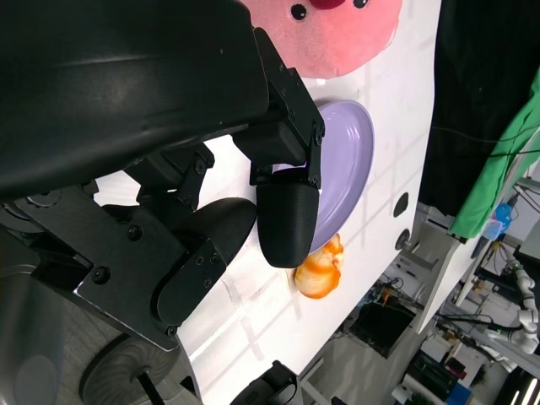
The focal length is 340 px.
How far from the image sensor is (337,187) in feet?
1.53

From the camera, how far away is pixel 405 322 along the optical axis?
260.9 cm

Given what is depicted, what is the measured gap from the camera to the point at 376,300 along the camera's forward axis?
269.8 cm

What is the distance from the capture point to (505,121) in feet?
2.54

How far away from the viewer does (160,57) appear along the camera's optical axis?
0.211ft

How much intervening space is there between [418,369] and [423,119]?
5142 mm

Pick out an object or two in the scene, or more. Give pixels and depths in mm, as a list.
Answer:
- plate (346, 169): 462 mm

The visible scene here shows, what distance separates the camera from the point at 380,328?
8.542ft

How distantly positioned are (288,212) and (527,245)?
149.4cm

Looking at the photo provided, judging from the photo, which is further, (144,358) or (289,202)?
(144,358)

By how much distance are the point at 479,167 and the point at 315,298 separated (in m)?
0.66

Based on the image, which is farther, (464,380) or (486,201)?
(464,380)

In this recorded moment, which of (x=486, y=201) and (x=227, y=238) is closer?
(x=227, y=238)

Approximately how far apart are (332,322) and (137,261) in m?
0.70

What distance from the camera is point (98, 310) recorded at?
7.6 centimetres

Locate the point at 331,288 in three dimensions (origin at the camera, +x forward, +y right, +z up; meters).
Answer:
(0.498, 0.084, -0.129)

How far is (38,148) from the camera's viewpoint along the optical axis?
0.173 ft

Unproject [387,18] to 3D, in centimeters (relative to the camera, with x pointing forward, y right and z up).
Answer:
(23.9, 8.1, 13.2)
